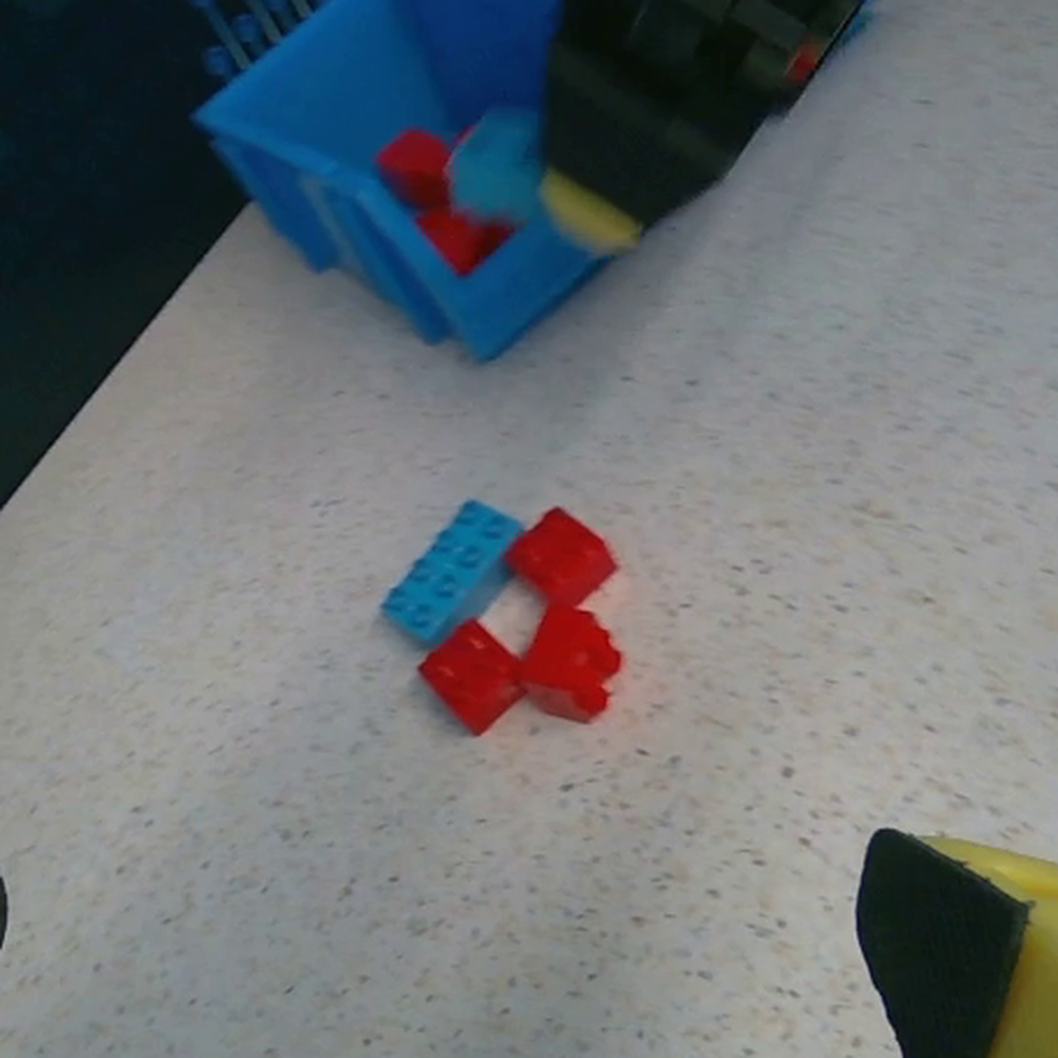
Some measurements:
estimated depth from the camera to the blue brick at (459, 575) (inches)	15
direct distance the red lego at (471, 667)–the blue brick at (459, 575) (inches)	2
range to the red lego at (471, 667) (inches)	14
